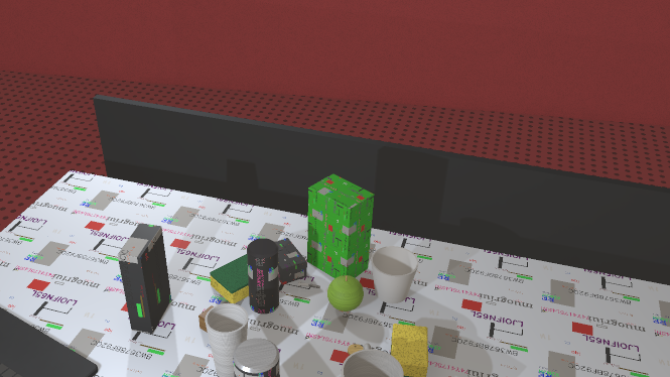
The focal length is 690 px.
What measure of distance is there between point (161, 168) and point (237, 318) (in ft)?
2.384

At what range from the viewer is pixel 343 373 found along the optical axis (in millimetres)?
992

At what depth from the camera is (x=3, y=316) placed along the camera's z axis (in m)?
1.163

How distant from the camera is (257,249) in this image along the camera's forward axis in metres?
1.146

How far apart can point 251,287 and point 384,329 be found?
24.0 cm

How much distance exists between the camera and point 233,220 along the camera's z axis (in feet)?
4.714

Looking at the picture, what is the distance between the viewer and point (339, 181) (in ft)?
4.119

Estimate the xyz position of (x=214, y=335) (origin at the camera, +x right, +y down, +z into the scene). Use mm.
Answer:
(-180, 218, 1019)

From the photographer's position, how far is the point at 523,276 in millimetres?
1321

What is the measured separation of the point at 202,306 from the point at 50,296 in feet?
0.900

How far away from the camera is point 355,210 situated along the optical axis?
3.934 ft

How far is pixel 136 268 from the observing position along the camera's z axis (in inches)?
42.50

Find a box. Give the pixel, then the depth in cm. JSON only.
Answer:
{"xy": [290, 262], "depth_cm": 126.9}

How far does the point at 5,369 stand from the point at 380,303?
62.9 centimetres

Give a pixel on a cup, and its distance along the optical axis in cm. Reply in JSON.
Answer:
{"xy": [228, 340], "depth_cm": 102.0}

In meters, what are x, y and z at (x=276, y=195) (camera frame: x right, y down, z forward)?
(-0.139, 0.016, 1.643)
